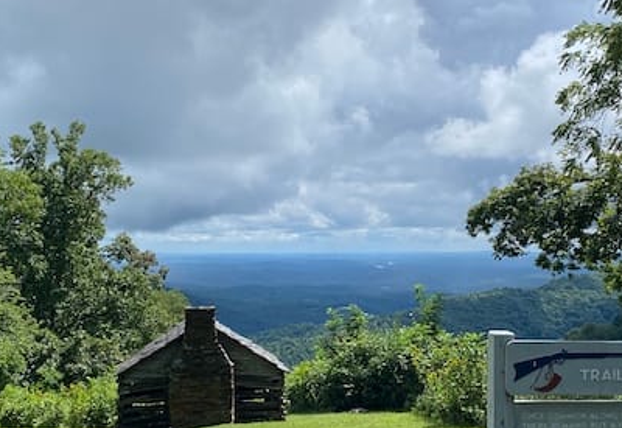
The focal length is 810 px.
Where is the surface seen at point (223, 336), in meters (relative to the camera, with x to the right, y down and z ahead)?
(-3.08, 4.34, 28.37)

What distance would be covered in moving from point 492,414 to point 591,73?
38.7ft

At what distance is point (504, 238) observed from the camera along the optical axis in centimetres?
1938

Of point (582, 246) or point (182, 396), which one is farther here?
point (182, 396)

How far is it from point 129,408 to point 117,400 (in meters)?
2.50

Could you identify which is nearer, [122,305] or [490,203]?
[490,203]

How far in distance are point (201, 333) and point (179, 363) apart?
4.02 feet

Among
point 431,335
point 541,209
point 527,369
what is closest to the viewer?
point 527,369

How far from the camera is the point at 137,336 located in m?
52.5

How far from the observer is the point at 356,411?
1153 inches

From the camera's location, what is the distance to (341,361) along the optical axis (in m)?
31.5

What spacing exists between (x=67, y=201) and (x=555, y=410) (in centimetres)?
4807

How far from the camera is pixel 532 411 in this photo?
569 centimetres

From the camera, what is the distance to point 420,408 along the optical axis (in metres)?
26.9

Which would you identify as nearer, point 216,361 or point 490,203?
point 490,203

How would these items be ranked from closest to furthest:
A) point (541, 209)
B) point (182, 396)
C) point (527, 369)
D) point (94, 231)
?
point (527, 369), point (541, 209), point (182, 396), point (94, 231)

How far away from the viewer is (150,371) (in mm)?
27060

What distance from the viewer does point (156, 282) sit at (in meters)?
65.0

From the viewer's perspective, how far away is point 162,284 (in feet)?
228

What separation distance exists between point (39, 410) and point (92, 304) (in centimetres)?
1870

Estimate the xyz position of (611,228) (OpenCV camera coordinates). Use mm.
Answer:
(6978, 331, 18439)

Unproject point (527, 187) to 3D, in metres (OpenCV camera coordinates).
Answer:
(5.20, -0.62, 19.17)

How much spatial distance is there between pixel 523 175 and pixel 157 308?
4236 cm
